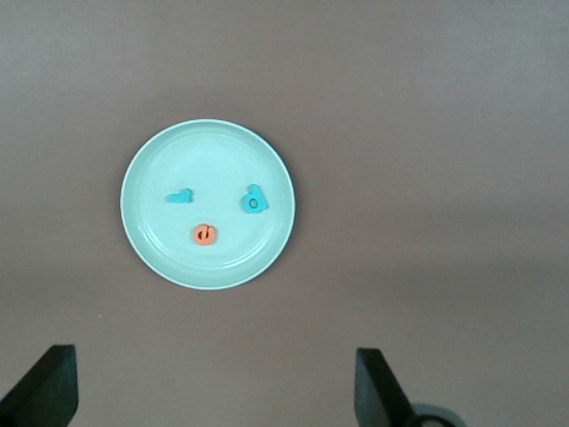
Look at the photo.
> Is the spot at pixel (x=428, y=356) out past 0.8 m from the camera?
no
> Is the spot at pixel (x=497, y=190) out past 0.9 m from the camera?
no
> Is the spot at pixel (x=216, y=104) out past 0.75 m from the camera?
no
